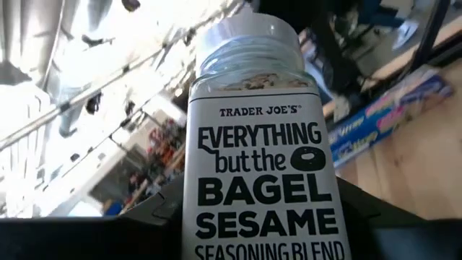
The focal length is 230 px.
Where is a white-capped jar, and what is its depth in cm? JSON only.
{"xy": [263, 214], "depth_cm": 6.2}
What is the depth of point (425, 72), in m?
0.459
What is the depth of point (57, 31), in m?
2.723
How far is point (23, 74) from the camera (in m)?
2.742
